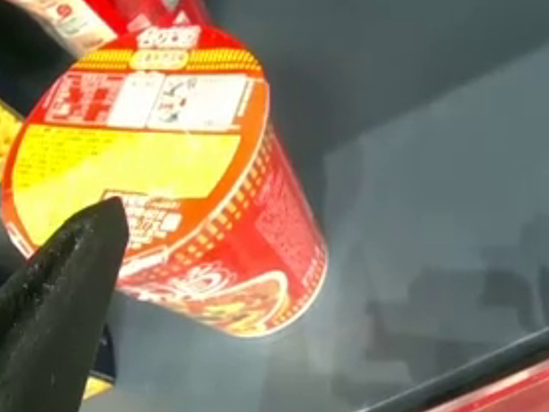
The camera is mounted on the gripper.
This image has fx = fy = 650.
Given 10 cm, is the surface at <141, 329> nearer the camera than that? True or false? Answer: False
What distance separates the surface at <431, 8> from the camera? Answer: 33.1 cm from the camera.
the surface at <264, 28> or the surface at <78, 22> nearer to camera Answer: Should be the surface at <78, 22>.
If I'm looking through this camera, how far away is the surface at <165, 183>? Answer: Roughly 19.7 cm.
